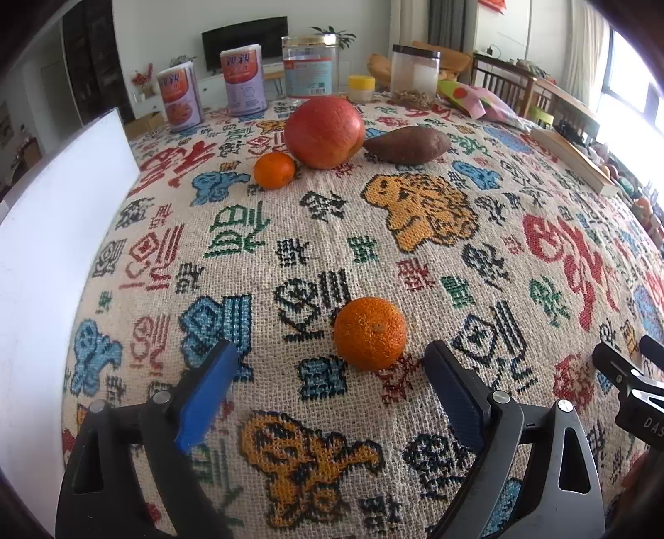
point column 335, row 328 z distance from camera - 10.6 cm.
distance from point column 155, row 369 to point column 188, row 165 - 23.0 cm.
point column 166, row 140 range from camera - 31.4 cm.
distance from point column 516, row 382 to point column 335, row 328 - 10.2 cm.
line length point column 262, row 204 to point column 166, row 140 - 29.8 cm.
